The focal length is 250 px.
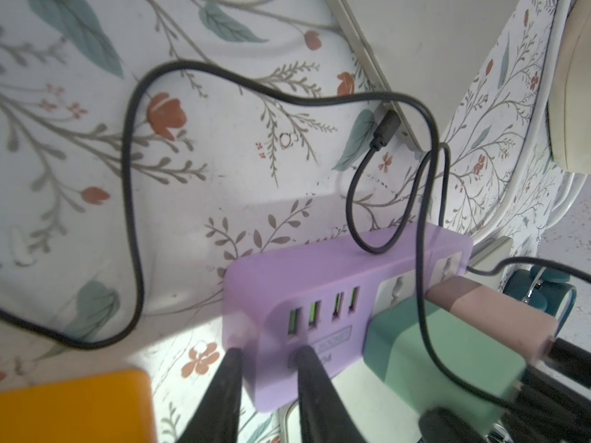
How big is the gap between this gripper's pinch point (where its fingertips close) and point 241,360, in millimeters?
19

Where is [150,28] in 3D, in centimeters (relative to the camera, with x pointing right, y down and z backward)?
(-3.9, -4.9, -6.3)

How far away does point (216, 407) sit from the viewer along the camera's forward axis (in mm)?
61

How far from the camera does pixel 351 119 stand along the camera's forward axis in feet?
0.369

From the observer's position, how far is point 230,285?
3.76 inches

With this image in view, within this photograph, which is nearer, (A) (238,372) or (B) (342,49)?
(A) (238,372)

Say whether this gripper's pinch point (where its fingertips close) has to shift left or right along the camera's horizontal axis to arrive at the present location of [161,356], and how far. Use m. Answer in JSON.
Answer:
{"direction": "left", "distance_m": 0.045}

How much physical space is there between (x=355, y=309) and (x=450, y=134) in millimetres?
124

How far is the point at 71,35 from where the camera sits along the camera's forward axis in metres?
0.056

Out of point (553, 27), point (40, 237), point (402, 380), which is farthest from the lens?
point (553, 27)

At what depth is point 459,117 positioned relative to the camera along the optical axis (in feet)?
0.539

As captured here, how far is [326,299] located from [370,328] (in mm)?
38

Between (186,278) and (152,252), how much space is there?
0.016 metres

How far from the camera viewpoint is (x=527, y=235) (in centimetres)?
35.1

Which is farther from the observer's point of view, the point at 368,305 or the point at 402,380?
the point at 368,305

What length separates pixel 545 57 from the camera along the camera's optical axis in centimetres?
21.2

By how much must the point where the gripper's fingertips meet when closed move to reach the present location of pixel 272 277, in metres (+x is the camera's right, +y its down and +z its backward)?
(-0.001, -0.031, 0.004)

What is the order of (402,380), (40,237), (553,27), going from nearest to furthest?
(40,237) → (402,380) → (553,27)

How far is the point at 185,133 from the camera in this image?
0.252 ft

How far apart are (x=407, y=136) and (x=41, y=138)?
14.3 cm

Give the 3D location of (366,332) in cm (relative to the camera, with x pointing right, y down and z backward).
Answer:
(3.3, 4.9, -11.9)

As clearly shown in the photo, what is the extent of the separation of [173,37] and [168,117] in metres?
0.020

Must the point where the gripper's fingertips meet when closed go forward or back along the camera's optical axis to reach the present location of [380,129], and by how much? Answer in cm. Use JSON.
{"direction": "forward", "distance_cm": 2.4}

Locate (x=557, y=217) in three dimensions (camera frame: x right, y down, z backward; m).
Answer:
(0.365, -0.005, -0.379)

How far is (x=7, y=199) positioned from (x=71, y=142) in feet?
0.066

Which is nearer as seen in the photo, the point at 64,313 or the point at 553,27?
the point at 64,313

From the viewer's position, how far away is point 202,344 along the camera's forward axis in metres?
0.103
